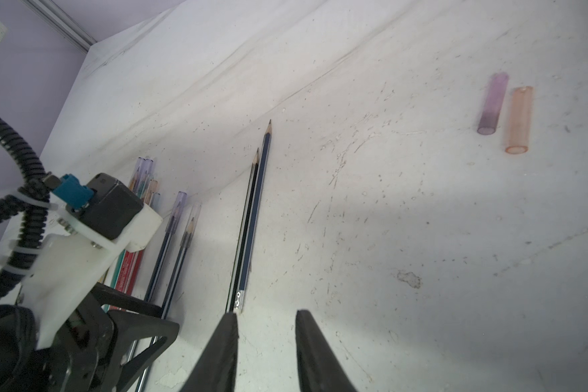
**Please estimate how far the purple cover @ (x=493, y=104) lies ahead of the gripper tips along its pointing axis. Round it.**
5 inches.

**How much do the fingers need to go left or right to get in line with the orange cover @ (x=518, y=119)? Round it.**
Right 7 inches.

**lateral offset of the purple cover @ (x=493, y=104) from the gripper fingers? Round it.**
Right 7 inches.

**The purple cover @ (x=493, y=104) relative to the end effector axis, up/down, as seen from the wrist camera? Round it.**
Up 3 inches.

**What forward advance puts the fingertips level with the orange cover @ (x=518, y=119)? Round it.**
4 inches.

